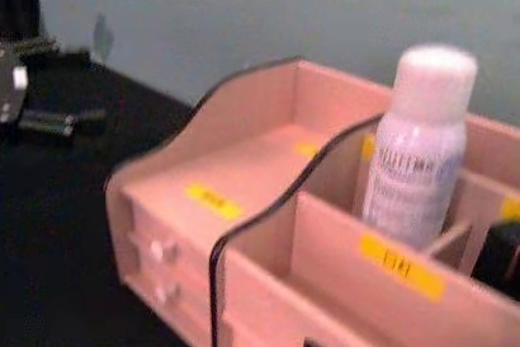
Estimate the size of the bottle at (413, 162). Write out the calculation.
Real span ≈ 9.8 cm
Endpoints: (391, 238), (449, 46)
Apparent span = sqrt((449 - 391)^2 + (238 - 46)^2) = 201 px
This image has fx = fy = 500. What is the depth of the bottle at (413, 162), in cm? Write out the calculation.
Distance from the camera = focal length * real span / apparent span = 500 * 9.8 / 201 = 24.4 cm
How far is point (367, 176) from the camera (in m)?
0.327
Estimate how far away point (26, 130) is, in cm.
34.7
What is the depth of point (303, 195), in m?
0.295
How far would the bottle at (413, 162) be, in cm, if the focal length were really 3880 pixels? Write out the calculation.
Distance from the camera = focal length * real span / apparent span = 3880 * 9.8 / 201 = 189.2 cm
